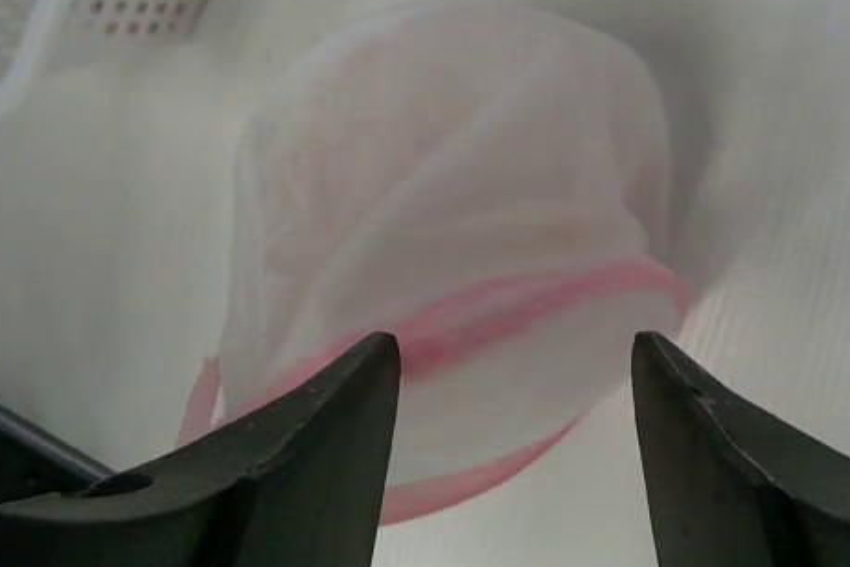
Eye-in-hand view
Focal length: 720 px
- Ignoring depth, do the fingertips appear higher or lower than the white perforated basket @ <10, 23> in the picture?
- Lower
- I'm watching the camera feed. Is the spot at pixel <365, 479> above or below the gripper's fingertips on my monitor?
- Below
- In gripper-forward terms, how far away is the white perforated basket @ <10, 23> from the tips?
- About 21.7 cm
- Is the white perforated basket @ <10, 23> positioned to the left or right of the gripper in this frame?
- Left
